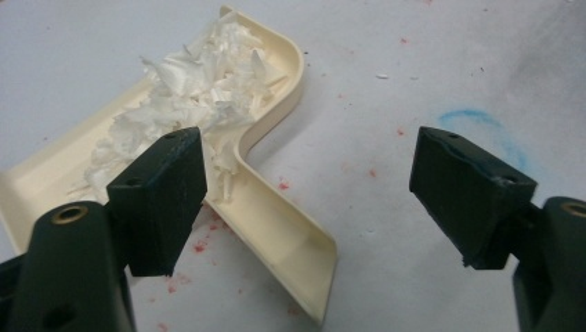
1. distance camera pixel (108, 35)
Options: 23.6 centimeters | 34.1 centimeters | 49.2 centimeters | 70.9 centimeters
23.6 centimeters
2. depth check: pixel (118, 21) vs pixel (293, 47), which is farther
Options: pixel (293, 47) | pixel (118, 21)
pixel (118, 21)
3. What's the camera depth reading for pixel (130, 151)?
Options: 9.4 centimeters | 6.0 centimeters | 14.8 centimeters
14.8 centimeters
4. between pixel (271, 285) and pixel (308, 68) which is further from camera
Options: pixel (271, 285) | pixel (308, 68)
pixel (308, 68)
